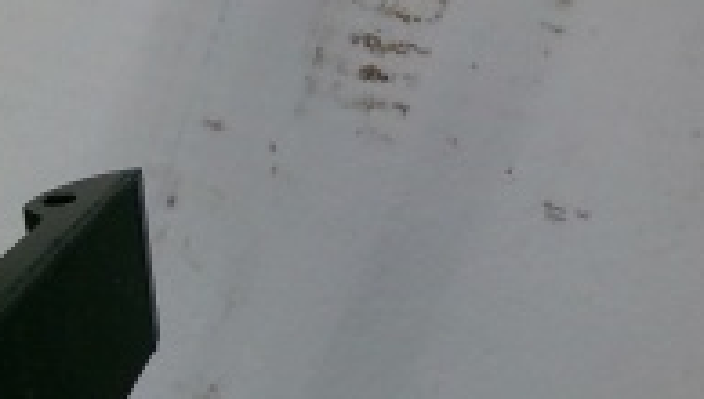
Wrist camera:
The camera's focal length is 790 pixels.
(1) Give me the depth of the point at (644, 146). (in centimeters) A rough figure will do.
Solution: About 27 centimeters
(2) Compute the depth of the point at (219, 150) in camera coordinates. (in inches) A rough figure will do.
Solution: About 11 inches
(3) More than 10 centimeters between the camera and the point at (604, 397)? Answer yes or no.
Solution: Yes
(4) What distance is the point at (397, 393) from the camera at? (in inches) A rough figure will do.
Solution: About 11 inches
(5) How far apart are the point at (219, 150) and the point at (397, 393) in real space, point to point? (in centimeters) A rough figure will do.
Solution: About 11 centimeters
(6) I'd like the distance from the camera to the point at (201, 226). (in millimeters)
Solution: About 289 millimeters
